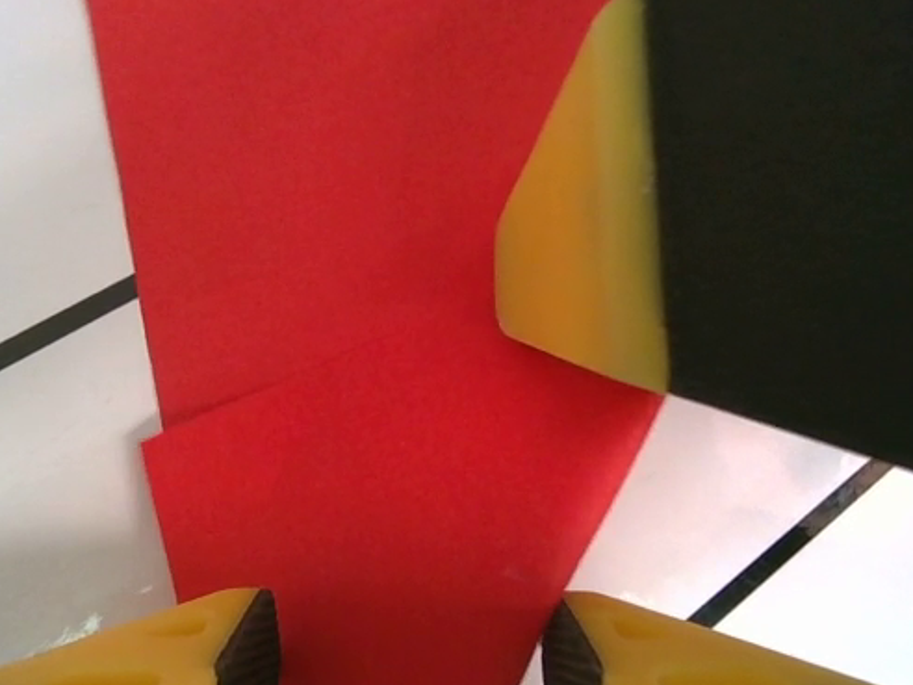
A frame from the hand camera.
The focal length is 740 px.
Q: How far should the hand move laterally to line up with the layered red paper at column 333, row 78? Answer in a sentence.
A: With respect to the gripper tips, the lateral displacement of the layered red paper at column 333, row 78 is 1.4 centimetres left.
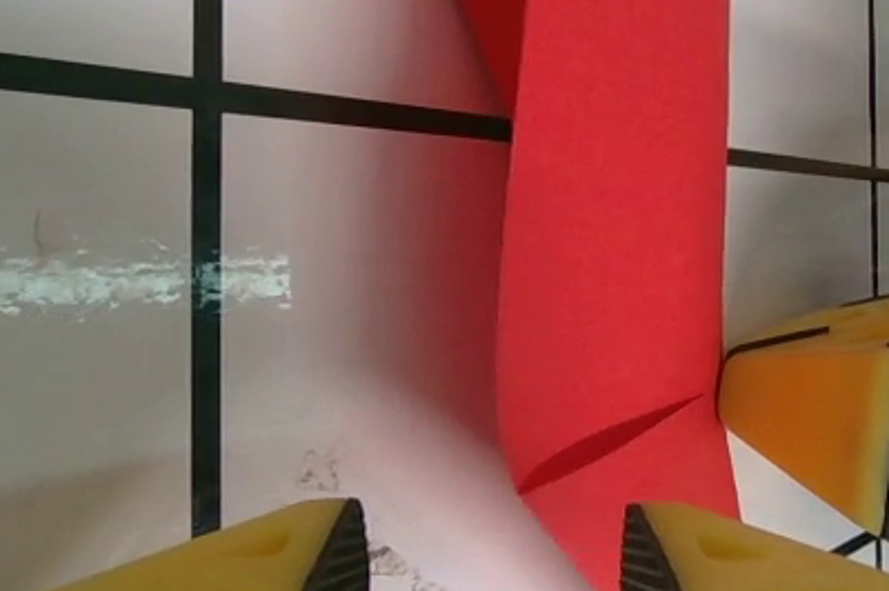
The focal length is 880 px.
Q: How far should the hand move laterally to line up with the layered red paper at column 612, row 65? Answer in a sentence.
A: With respect to the gripper tips, the lateral displacement of the layered red paper at column 612, row 65 is 2.0 centimetres right.
